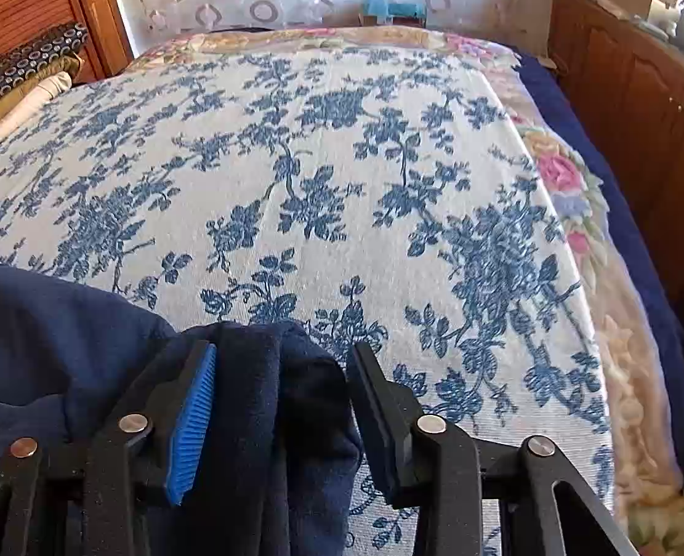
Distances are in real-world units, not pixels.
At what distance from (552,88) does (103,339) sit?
1253 mm

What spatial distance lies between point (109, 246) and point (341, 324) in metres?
0.14

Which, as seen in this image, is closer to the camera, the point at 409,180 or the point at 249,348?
the point at 249,348

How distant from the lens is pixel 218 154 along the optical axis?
247 millimetres

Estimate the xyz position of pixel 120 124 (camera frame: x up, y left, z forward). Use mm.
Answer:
(142, 200, 291)

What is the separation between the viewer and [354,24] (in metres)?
1.73

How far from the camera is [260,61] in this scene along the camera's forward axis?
34.9cm

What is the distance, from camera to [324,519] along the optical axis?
10.5 centimetres

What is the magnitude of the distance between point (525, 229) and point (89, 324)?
0.23 m

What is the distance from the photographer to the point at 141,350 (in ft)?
0.46

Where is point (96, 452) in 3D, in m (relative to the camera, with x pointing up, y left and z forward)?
(-0.036, 0.047, 0.059)

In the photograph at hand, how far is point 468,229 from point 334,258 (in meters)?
0.07

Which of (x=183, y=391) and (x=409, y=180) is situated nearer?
(x=183, y=391)

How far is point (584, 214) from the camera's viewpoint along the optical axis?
22.84 inches

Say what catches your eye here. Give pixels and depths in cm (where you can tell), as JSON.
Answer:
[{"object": "bed", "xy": [346, 156], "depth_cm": 24.0}, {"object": "wooden cabinet", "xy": [654, 114]}]

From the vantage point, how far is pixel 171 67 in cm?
36.8

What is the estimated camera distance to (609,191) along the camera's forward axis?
2.061ft

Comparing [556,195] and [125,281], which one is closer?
[125,281]
